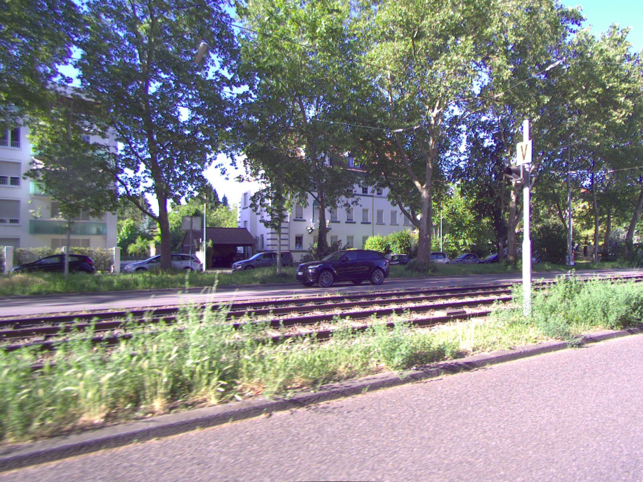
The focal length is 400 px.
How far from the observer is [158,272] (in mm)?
20720

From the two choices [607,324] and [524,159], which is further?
[524,159]

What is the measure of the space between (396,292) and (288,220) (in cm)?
3085

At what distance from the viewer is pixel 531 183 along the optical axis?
4020cm

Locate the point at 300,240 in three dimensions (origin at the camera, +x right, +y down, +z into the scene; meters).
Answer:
(-2.32, -0.06, 44.78)

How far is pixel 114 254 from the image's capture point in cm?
3113

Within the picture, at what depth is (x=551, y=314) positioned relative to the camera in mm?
6560

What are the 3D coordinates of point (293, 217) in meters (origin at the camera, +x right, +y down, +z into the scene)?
(-3.06, -2.53, 44.05)

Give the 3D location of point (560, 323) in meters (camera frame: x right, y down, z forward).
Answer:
(3.73, 1.23, 5.99)

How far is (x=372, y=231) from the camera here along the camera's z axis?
162 ft

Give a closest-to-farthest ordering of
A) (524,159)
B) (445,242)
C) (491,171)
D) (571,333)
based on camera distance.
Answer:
(571,333)
(524,159)
(491,171)
(445,242)

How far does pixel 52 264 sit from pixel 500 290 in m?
22.4

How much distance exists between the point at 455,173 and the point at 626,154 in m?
14.4

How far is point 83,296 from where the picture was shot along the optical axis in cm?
1363

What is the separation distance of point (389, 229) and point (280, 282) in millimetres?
33376

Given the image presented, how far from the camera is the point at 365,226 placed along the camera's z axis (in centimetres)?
4888

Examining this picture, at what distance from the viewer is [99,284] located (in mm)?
16347

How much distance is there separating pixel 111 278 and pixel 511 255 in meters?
27.6

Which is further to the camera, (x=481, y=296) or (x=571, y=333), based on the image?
(x=481, y=296)

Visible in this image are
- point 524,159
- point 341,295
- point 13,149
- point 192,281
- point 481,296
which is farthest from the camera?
point 13,149

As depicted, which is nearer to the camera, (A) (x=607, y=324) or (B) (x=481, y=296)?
(A) (x=607, y=324)

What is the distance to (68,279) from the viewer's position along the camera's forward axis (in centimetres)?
1593

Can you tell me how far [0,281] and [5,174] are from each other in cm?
2118
